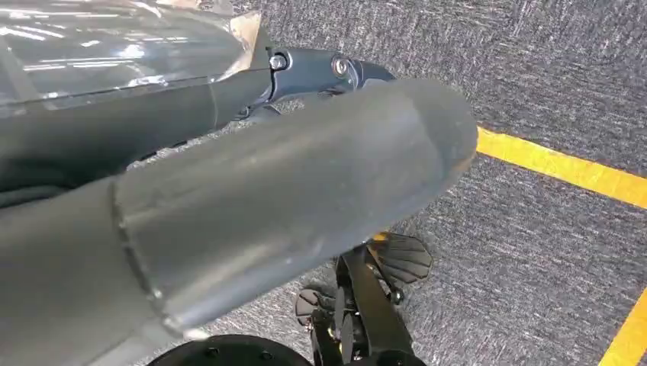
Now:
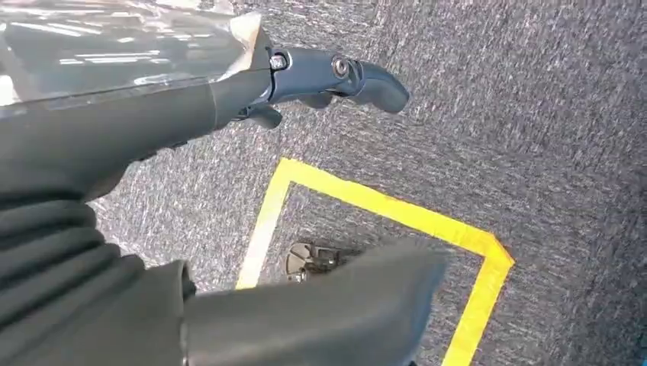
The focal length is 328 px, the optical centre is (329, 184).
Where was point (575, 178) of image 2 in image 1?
hidden
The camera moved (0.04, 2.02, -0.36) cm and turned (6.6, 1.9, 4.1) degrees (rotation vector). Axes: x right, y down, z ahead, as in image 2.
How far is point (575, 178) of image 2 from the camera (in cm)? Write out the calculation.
Same point in image 1: hidden, so can't triangulate
Depth by eye: about 23.4 cm
